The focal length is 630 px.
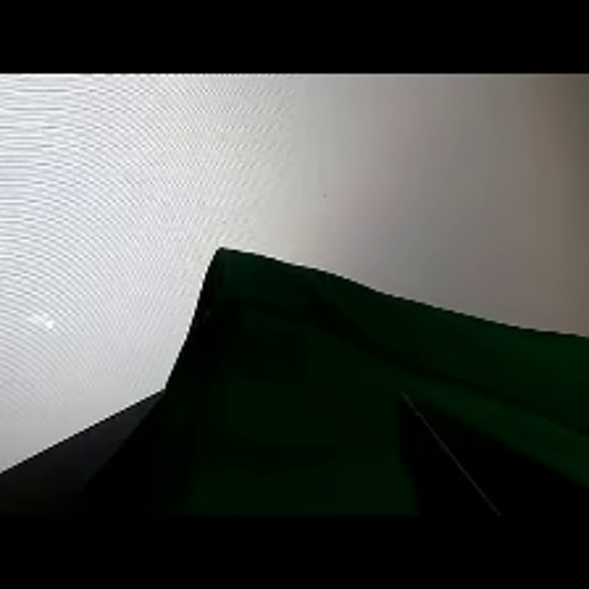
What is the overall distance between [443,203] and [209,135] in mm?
124

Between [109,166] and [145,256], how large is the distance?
3.9 cm

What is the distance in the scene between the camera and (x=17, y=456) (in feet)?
0.882

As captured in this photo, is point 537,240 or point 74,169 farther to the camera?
point 537,240

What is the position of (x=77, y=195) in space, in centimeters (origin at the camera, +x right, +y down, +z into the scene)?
(-7.8, -4.3, 25.0)

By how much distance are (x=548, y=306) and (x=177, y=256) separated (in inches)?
8.48

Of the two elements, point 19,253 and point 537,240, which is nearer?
point 19,253

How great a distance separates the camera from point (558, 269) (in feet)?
1.157

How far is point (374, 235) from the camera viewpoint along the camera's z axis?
303 millimetres

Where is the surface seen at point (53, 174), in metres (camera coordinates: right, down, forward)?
(-0.086, -0.051, 0.245)

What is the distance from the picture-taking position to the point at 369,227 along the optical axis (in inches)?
11.84

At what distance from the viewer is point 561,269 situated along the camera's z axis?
353 mm

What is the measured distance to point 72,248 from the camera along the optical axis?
0.834 ft

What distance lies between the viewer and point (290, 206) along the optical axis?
0.930 feet

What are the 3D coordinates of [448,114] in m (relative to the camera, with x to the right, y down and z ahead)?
(0.082, -0.090, 0.299)

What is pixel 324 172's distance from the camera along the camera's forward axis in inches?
11.21

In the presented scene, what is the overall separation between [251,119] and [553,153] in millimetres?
168

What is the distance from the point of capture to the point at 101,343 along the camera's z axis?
268 millimetres

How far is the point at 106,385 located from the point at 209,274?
0.214 feet

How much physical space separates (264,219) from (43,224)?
3.63 inches
